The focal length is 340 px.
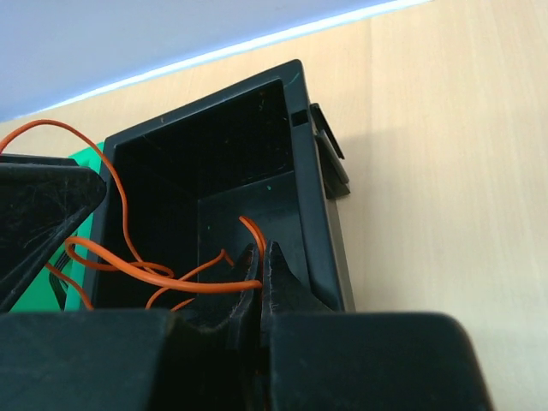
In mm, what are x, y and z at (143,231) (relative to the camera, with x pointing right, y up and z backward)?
(-73, -13, -187)

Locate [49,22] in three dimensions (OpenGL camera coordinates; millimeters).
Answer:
(-201, 164, -297)

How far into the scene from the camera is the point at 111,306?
159 mm

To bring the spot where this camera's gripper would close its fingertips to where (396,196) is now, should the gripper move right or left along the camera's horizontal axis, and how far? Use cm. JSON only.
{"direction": "right", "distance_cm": 7.3}

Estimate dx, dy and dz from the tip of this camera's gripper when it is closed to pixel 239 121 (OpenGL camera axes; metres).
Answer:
(-0.013, 0.064, -0.024)

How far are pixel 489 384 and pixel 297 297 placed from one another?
0.381 feet

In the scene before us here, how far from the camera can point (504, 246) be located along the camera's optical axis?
6.29 inches

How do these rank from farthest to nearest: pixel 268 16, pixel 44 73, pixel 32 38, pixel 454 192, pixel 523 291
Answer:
pixel 44 73
pixel 32 38
pixel 268 16
pixel 454 192
pixel 523 291

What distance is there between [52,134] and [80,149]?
67 mm

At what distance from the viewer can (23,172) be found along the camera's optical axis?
0.102 m

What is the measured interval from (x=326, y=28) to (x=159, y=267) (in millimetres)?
215

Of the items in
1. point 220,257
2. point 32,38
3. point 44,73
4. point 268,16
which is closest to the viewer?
point 220,257

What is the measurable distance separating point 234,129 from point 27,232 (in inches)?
4.14

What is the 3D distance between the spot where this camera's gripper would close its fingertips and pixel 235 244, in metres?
0.072

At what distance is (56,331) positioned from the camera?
0.033 m

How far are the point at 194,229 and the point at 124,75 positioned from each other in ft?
0.727

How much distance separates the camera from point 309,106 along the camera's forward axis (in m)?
0.141

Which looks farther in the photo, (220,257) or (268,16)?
(268,16)

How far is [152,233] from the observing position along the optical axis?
0.636ft

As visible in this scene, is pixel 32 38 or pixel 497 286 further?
pixel 32 38

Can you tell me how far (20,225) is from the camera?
10.3 cm

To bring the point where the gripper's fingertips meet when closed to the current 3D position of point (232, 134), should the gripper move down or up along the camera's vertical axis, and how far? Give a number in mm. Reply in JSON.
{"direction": "up", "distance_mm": 59}

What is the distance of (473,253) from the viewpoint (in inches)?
6.45

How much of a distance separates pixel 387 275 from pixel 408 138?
0.082 metres

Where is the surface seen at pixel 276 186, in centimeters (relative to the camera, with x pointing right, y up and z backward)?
(0.1, 1.4, -22.2)

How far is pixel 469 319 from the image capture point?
15.5cm

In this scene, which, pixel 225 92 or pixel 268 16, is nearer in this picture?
pixel 225 92
